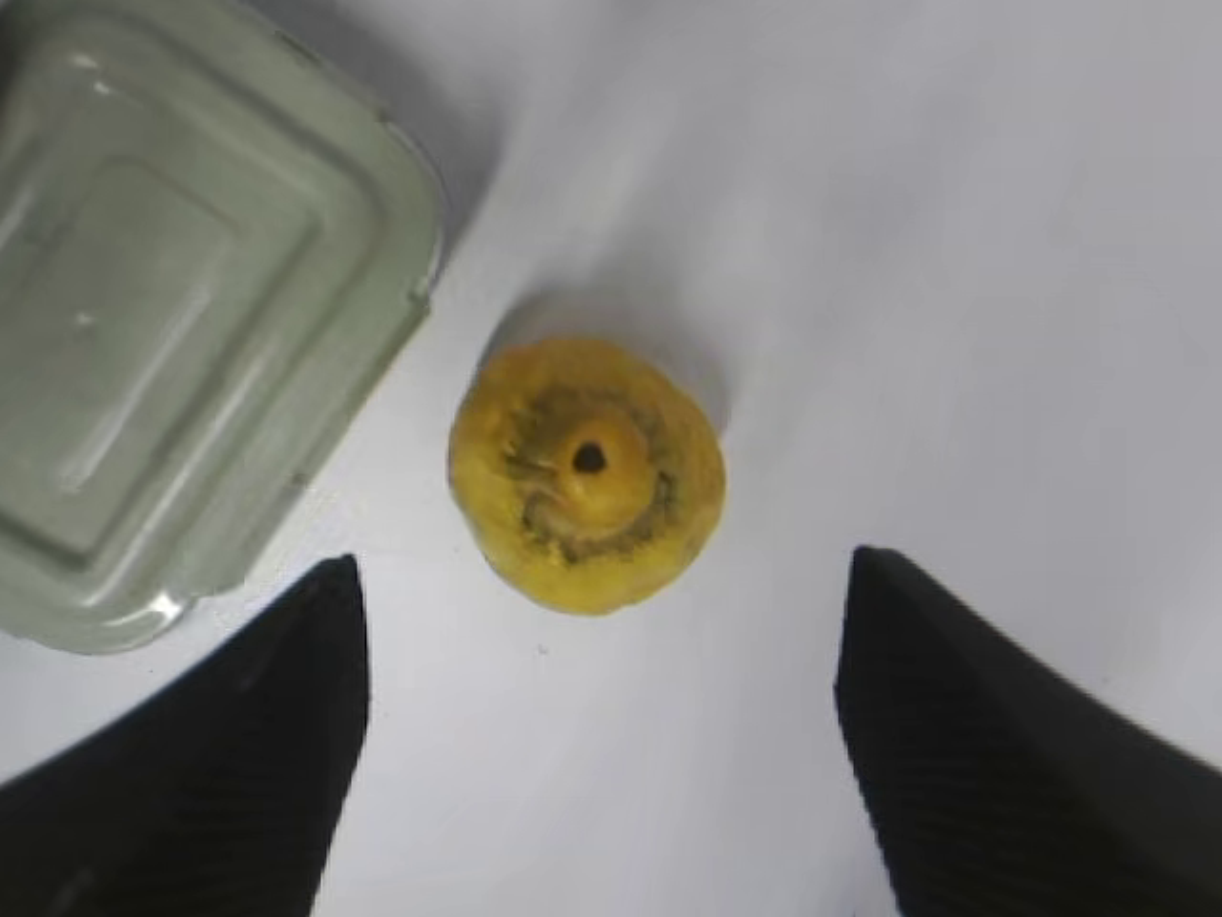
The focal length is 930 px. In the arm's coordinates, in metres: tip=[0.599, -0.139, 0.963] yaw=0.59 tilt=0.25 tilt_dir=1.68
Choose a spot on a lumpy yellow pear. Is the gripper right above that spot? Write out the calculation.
Lumpy yellow pear: at (587, 476)
Spot straight below the gripper: (559, 477)
Error right in the image ≈ 0.006 m
Error up in the image ≈ 0.000 m
Image right, in the arm's axes = (cos(yaw), sin(yaw)) = (cos(0.59), sin(0.59)) = (0.831, 0.556)
Image up, in the arm's axes = (-sin(yaw), cos(yaw)) = (-0.556, 0.831)
Move = error right × image right + error up × image up = 0.006 × (0.831, 0.556) + 0.000 × (-0.556, 0.831) = (0.005, 0.003) m
Goal = tip + move = (0.599, -0.139) + (0.005, 0.003) = (0.604, -0.136) m
Distance to move = √(0.005² + 0.003²) = 0.006 m
Lined up (within 0.02 m)? 0.006 < 0.02, so yes
